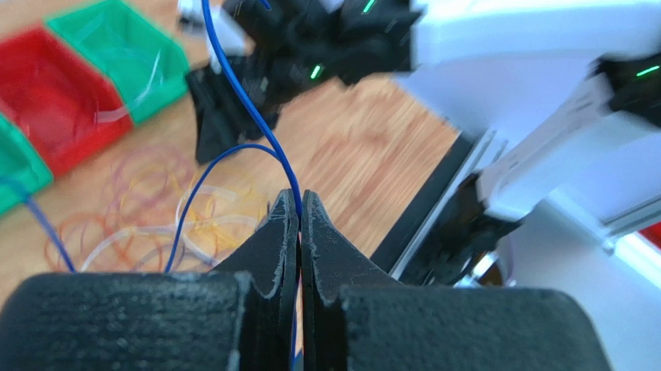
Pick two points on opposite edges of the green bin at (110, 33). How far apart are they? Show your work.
True size ≈ 18.6 cm
Edge pixels: (87, 5), (172, 101)
Size in pixels = √((172 - 87)² + (101 - 5)²) = 128 px
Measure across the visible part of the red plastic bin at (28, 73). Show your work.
True size ≈ 18.5 cm
Edge pixels: (0, 41), (101, 149)
Size in pixels = √((101 - 0)² + (149 - 41)²) = 148 px
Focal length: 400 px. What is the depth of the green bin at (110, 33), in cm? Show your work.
Depth = focal length × true size / size in pixels = 400 × 18.6 / 128 = 58.1 cm
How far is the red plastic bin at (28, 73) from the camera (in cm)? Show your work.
Depth = focal length × true size / size in pixels = 400 × 18.5 / 148 = 50.0 cm
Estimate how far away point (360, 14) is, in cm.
31.8
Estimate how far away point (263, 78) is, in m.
0.386
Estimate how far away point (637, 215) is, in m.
0.722
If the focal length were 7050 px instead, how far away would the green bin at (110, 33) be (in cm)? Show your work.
Depth = focal length × true size / size in pixels = 7050 × 18.6 / 128 = 1024.5 cm
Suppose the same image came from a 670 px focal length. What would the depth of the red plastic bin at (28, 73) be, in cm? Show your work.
Depth = focal length × true size / size in pixels = 670 × 18.5 / 148 = 83.8 cm
